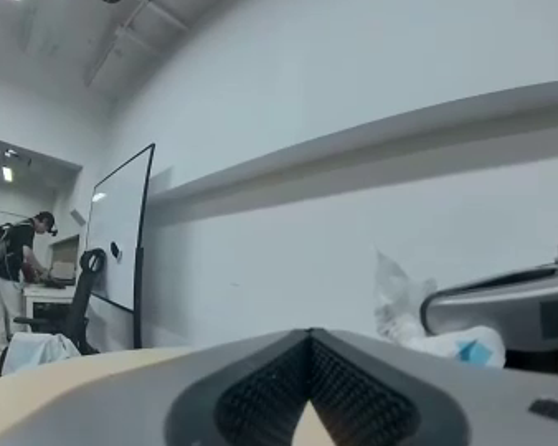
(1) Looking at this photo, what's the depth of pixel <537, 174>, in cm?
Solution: 48.3 cm
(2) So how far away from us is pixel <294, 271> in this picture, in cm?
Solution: 95.2 cm
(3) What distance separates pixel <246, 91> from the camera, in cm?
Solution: 108.4 cm
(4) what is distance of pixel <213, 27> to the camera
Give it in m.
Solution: 1.504 m
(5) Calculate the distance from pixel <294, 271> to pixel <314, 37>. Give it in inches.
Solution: 38.5 in
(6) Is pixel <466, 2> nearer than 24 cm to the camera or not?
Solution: No
